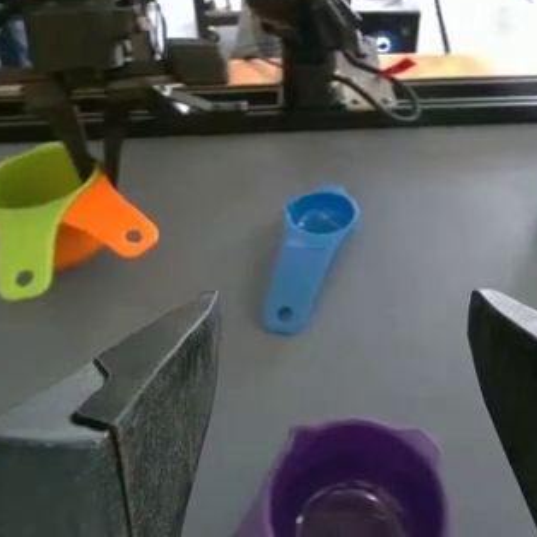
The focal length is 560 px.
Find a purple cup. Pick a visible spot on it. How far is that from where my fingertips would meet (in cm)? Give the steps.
Where the fingertips would meet: at (360, 318), depth ≈ 10.9 cm
Purple cup: at (353, 484), depth ≈ 26.4 cm
Forward = object depth − fingertip depth = 26.4 − 10.9 = 15.5 cm
Right of the fingertips ≈ 1.2 cm
Down from the fingertips ≈ 10.6 cm
Distance = √(forward² + right² + down²) = √(15.5² + 1.2² + 10.6²) = 18.8 cm
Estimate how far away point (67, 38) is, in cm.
31.0
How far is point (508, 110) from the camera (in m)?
0.547
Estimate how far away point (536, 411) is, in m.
0.082
